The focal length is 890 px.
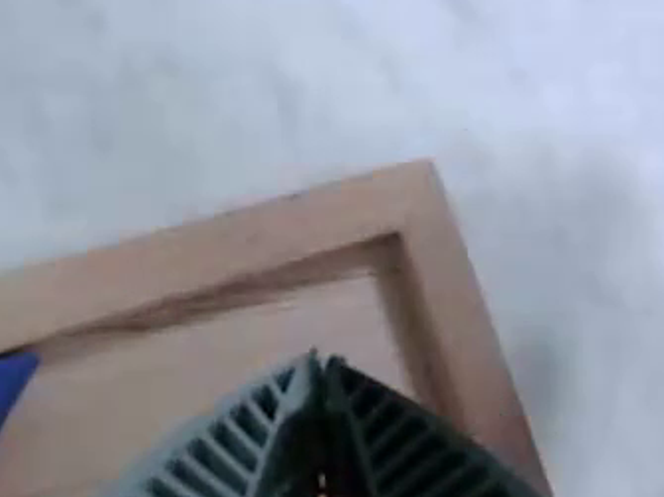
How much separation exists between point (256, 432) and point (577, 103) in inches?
3.25

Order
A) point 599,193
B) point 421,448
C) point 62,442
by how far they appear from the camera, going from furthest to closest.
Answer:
point 599,193, point 62,442, point 421,448

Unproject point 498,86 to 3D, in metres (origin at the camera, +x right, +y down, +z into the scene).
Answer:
(0.028, -0.028, 0.150)

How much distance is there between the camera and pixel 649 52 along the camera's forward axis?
15.7 cm

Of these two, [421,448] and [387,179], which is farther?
[387,179]

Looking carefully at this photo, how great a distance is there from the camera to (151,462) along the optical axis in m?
0.101

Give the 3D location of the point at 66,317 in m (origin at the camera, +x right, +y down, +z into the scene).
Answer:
(-0.036, 0.009, 0.124)

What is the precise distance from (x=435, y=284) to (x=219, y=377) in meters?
0.035

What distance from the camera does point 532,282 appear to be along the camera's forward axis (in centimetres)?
14.5

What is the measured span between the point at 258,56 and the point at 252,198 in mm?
23

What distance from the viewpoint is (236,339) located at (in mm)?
131

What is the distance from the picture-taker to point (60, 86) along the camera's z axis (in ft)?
0.440

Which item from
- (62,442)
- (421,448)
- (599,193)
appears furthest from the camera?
(599,193)

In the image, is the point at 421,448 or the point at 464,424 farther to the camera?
the point at 464,424

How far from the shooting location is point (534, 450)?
13.4 cm

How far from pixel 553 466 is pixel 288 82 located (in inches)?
2.91

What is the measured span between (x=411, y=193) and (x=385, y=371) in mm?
27

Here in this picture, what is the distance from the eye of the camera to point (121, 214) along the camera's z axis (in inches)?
5.21

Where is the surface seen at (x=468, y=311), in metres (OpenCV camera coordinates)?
(0.021, 0.010, 0.136)

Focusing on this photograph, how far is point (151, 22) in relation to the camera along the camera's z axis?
0.456ft

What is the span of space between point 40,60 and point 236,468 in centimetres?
7.0

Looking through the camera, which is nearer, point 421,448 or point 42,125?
point 421,448

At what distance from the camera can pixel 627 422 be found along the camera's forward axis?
0.473 feet
